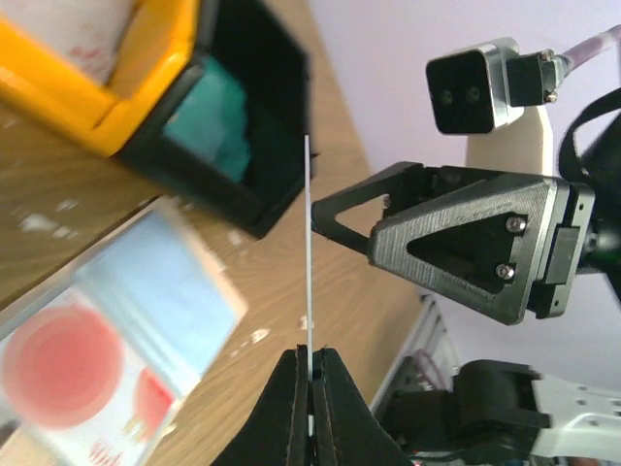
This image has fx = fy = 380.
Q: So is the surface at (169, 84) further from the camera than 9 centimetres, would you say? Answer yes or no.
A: Yes.
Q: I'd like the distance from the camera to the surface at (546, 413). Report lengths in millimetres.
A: Maybe 339 millimetres.
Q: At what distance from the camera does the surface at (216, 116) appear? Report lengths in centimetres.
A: Close to 31.2 centimetres.
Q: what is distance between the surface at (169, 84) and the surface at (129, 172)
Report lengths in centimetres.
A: I'd say 7.1 centimetres.
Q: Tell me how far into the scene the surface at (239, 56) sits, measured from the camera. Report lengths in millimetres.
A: Around 342 millimetres.
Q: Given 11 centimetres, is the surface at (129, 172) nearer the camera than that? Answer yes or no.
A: No.
